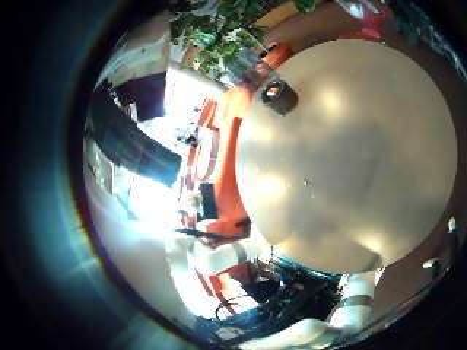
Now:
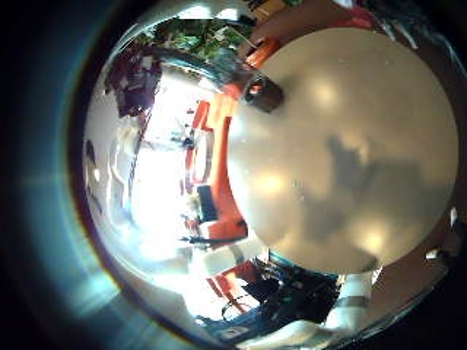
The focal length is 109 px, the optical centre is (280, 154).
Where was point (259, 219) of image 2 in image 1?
[265, 217]
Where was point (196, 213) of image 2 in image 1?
[196, 210]
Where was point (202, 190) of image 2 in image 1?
[204, 187]
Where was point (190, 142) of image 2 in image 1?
[194, 139]
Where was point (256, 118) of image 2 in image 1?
[268, 120]
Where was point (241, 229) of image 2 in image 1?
[240, 229]
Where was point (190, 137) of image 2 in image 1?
[194, 135]
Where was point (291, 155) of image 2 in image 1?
[302, 156]
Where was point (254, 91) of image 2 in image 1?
[272, 92]
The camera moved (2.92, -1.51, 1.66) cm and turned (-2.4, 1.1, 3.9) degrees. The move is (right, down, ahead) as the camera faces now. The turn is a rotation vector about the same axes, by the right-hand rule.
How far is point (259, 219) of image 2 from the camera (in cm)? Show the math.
Same point in image 1: (265, 217)
Lens distortion: too large to triangulate
Depth ≈ 35.5 cm
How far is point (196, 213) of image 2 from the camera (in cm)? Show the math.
Same point in image 1: (196, 210)
Lens distortion: too large to triangulate
Depth ≈ 90.9 cm
